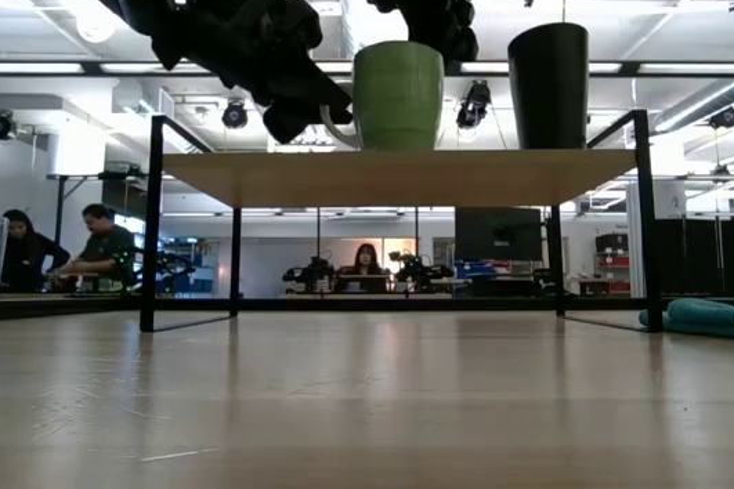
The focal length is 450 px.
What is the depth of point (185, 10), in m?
0.452
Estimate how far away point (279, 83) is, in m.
0.418
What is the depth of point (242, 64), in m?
0.439
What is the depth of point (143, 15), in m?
0.457
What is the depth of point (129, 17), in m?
0.467
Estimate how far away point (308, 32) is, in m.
0.481
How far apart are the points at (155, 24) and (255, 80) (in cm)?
13.7
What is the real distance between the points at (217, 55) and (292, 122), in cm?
9.4
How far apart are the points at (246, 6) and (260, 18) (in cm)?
1.4
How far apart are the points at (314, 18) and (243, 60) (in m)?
0.092
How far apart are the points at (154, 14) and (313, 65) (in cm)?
18.1
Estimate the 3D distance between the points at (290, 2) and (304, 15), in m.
0.065
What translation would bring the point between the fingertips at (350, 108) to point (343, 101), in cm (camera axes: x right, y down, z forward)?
-0.6, -0.2, -1.6
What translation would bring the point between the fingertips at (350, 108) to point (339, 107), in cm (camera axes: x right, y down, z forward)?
-1.2, -0.6, 1.5
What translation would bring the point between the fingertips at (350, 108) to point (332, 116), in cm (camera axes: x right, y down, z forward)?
-1.9, 0.5, 1.1
